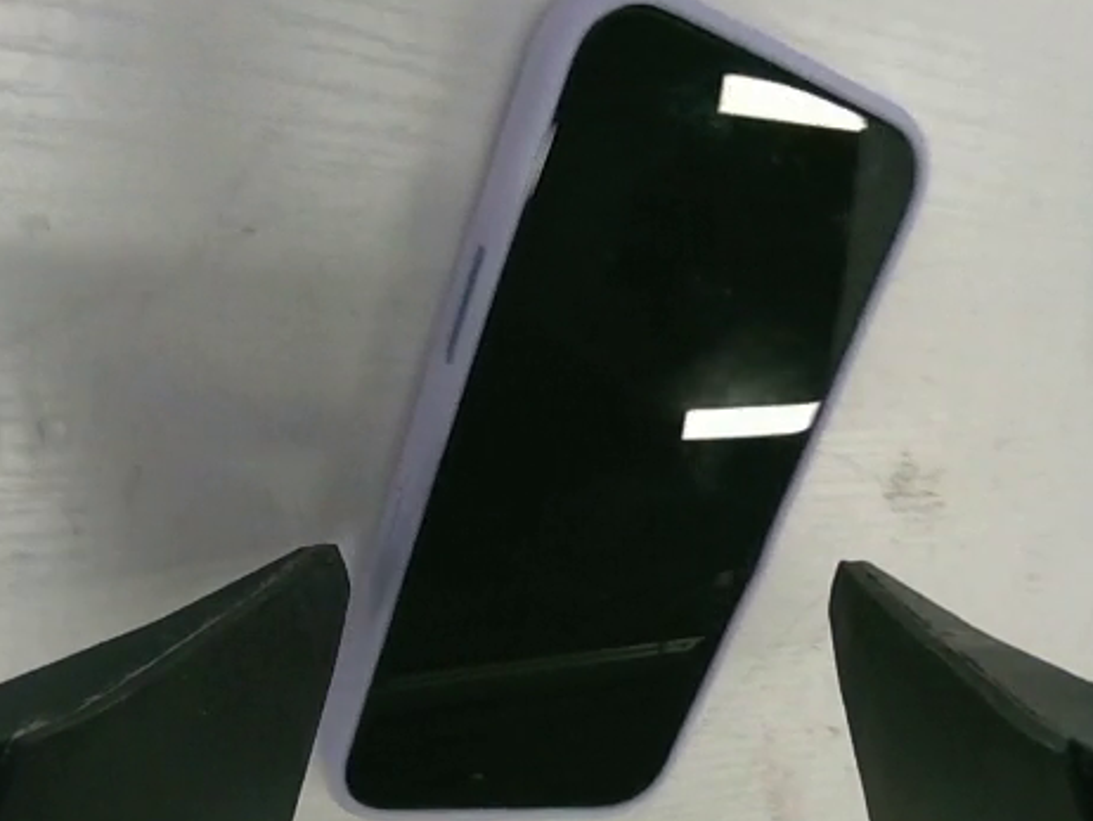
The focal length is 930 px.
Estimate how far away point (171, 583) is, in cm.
15.5
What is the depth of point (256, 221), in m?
0.138
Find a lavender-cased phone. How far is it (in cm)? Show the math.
Position in the image: (632, 401)
Edges: (492, 812), (753, 29)
Size in pixels = √((753 − 492)² + (812 − 29)²) = 825 px
Real size ≈ 15.3 cm
Depth = focal length × real size / size in pixels = 930 × 15.3 / 825 = 17.2 cm
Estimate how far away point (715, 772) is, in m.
0.226
